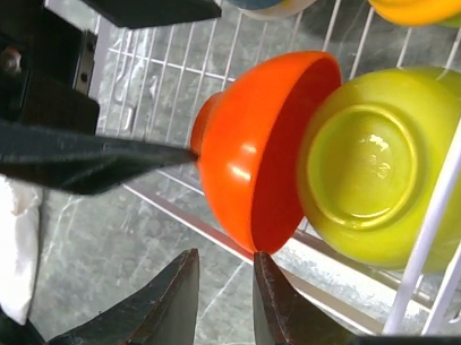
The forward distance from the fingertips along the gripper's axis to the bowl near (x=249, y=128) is 0.075 metres.
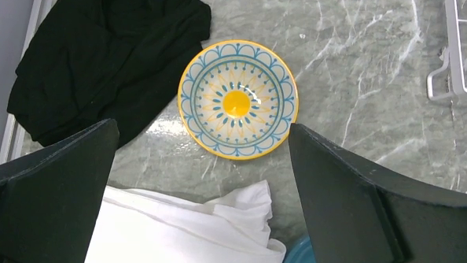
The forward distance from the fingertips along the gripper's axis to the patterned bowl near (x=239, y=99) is 0.140 metres.
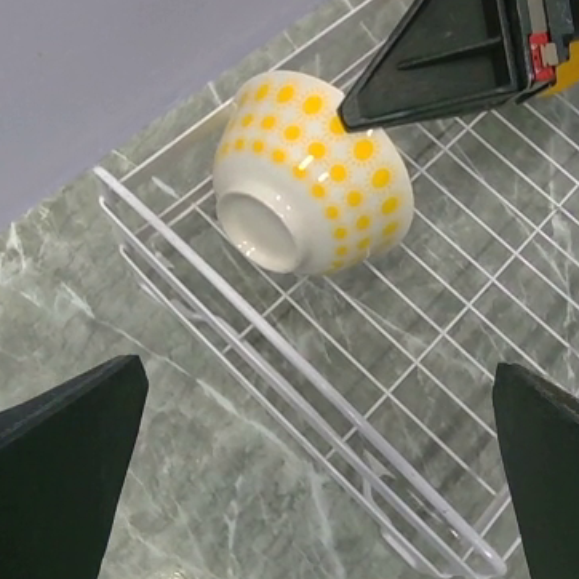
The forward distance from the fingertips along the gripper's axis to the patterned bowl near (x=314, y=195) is 0.142 metres.
